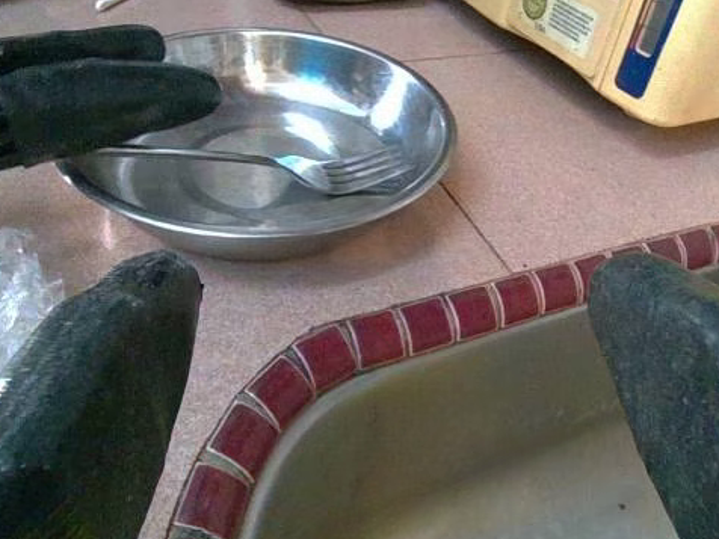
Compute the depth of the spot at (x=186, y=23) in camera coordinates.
The spot at (x=186, y=23) sits 380 mm from the camera.

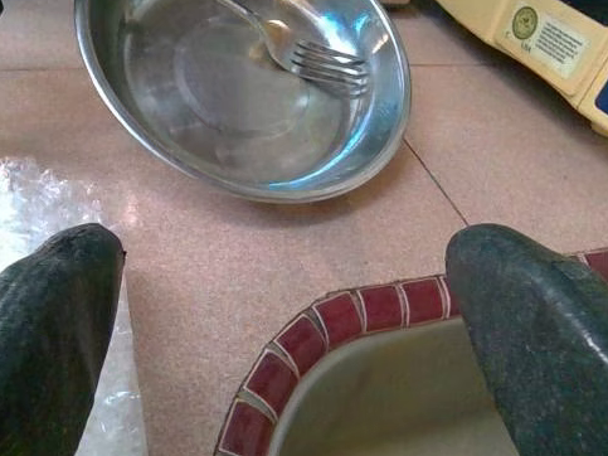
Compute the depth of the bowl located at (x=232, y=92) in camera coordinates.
The bowl located at (x=232, y=92) sits 258 mm from the camera.

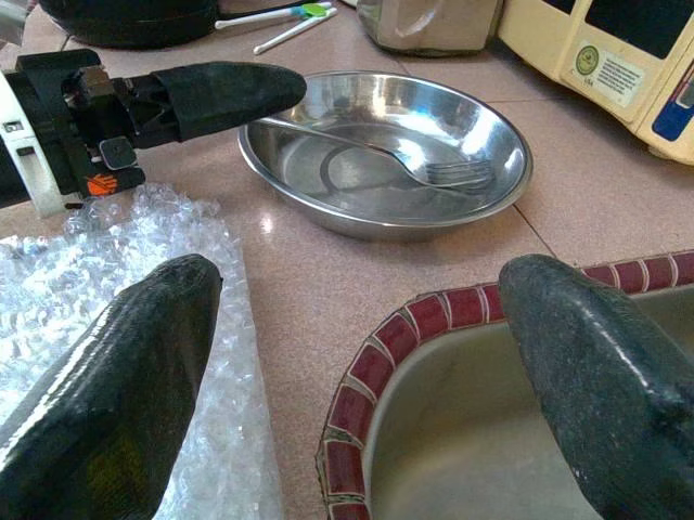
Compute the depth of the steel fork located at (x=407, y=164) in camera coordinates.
The steel fork located at (x=407, y=164) sits 277 mm from the camera.

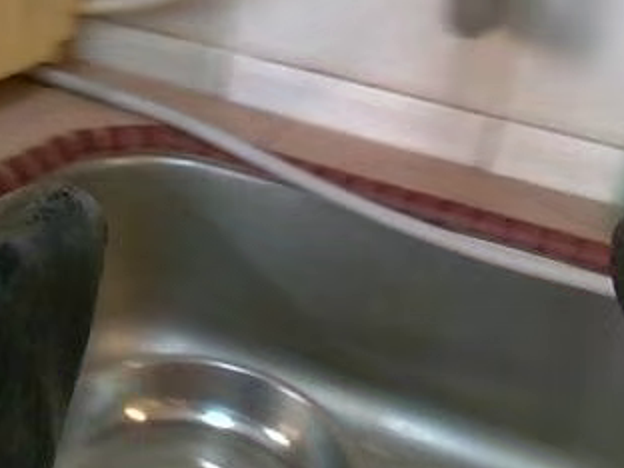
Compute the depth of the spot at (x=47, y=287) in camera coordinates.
The spot at (x=47, y=287) sits 78 mm from the camera.

